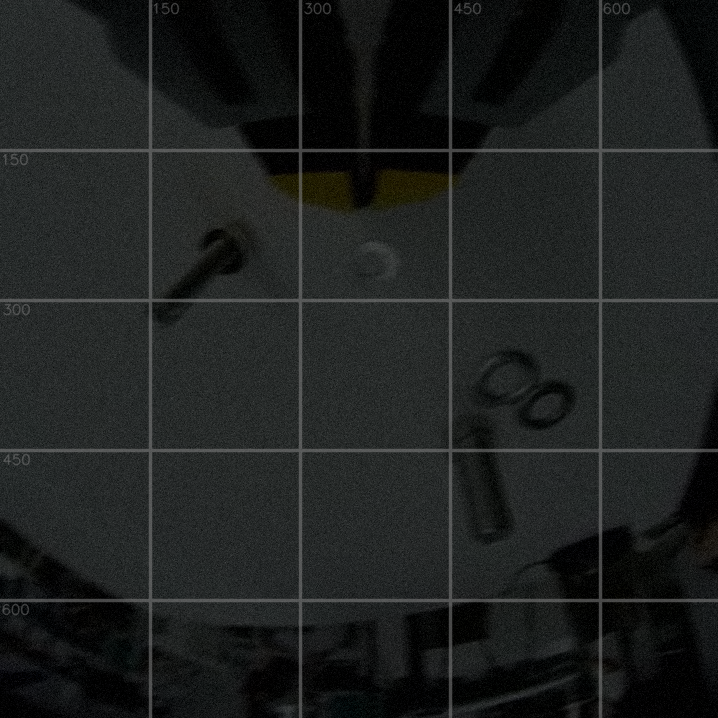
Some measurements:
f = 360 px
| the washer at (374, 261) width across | 1.8cm |
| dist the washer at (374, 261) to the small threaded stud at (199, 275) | 6.9cm |
